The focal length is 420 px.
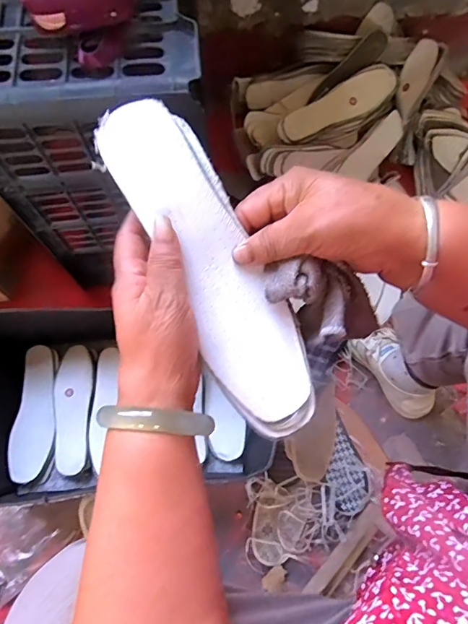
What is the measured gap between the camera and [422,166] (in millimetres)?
939

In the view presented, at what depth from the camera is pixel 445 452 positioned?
0.756 meters

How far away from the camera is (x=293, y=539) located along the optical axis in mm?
698

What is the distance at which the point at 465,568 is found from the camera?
221 mm

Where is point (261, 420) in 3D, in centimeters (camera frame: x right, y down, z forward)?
(1.9, 7.5, 29.1)

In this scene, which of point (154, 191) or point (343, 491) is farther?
point (343, 491)

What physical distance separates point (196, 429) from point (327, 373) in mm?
554

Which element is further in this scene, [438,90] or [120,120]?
[438,90]

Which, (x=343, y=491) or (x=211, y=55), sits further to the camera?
(x=211, y=55)

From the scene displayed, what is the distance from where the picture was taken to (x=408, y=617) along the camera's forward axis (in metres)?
0.217

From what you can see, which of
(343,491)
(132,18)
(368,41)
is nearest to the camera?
(132,18)

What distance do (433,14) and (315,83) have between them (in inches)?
12.74

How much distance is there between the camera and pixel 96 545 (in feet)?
0.781

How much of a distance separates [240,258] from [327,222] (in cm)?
6.5

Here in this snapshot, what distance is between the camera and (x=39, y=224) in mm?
628

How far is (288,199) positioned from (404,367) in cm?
50.0

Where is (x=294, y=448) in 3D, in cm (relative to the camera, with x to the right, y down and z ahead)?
(10.4, 23.6, 73.5)

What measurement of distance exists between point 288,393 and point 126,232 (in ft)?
0.519

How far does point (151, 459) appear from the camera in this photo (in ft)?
0.811

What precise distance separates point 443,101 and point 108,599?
3.400ft

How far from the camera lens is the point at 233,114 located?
38.54 inches

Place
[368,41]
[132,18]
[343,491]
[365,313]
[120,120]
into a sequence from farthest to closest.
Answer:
[368,41]
[343,491]
[132,18]
[365,313]
[120,120]

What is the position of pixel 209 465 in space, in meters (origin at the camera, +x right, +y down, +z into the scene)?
(-0.041, 0.262, 0.725)
